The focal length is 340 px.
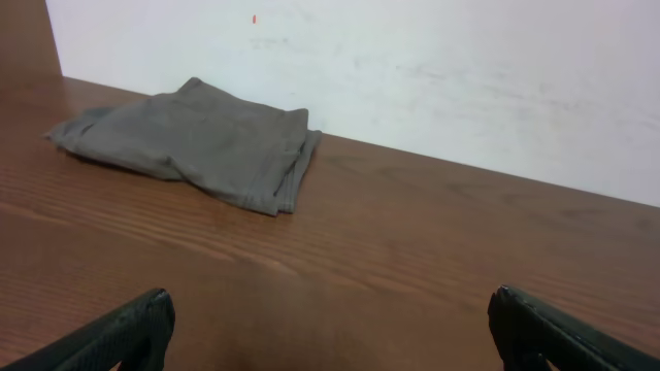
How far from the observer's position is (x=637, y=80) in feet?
1.651

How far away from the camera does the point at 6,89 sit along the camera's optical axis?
528 millimetres

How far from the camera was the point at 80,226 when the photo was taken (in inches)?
12.50

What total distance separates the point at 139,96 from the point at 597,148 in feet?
2.637

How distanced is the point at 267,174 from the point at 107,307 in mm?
207

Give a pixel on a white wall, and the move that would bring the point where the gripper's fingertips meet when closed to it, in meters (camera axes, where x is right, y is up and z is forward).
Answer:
(413, 72), offset (0.128, 0.214, 0.434)

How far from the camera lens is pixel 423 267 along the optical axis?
359 millimetres

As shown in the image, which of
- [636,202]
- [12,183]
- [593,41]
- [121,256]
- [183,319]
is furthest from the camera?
[636,202]

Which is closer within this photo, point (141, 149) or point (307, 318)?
point (307, 318)

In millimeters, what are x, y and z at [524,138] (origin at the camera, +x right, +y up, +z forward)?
(326, 82, 567)

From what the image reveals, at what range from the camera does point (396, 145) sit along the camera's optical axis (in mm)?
600

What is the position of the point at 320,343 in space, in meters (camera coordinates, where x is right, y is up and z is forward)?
(-0.010, -0.123, 0.262)

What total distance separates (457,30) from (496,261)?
0.335 meters

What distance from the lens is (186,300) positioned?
0.895ft

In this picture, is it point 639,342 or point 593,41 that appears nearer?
point 639,342

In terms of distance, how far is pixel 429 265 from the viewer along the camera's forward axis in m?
0.362

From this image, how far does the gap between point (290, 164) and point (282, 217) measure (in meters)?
0.085

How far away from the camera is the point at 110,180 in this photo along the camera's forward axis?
0.383 metres
